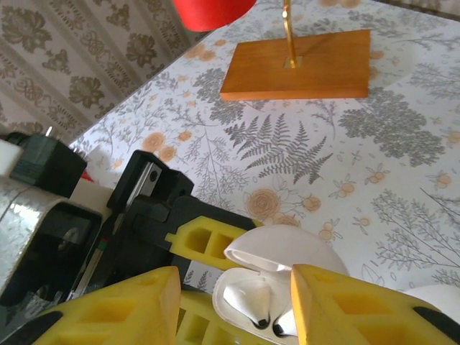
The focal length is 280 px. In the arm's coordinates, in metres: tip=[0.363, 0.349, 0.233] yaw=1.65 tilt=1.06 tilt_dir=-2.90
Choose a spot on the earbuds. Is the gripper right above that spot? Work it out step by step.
Earbuds: at (252, 305)
Spot straight below the gripper: (247, 288)
Offset right in the picture ≈ 0.002 m
Offset up in the picture ≈ -0.006 m
Picture right, in the arm's axes = (cos(yaw), sin(yaw)) = (cos(1.65), sin(1.65)) = (-0.079, 0.997)
Picture up, in the arm's axes = (-sin(yaw), cos(yaw)) = (-0.997, -0.079)
Move = offset right × picture right + offset up × picture up = 0.002 × (-0.079, 0.997) + (-0.006) × (-0.997, -0.079) = (0.006, 0.002) m
Goal = tip + move = (0.363, 0.349) + (0.006, 0.002) = (0.369, 0.351) m
Distance to move = √(0.006² + 0.002²) = 0.006 m
Lined up (within 0.02 m)? 0.006 < 0.02, so yes
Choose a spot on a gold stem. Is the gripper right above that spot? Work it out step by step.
Gold stem: at (289, 34)
Spot straight below the gripper: (247, 288)
Offset right in the picture ≈ 0.047 m
Offset up in the picture ≈ 0.349 m
Picture right, in the arm's axes = (cos(yaw), sin(yaw)) = (cos(1.65), sin(1.65)) = (-0.079, 0.997)
Picture up, in the arm's axes = (-sin(yaw), cos(yaw)) = (-0.997, -0.079)
Move = offset right × picture right + offset up × picture up = 0.047 × (-0.079, 0.997) + 0.349 × (-0.997, -0.079) = (-0.352, 0.019) m
Goal = tip + move = (0.363, 0.349) + (-0.352, 0.019) = (0.011, 0.368) m
Distance to move = √((-0.352)² + 0.019²) = 0.353 m
Lined up (within 0.02 m)? 0.353 ≥ 0.02, so no
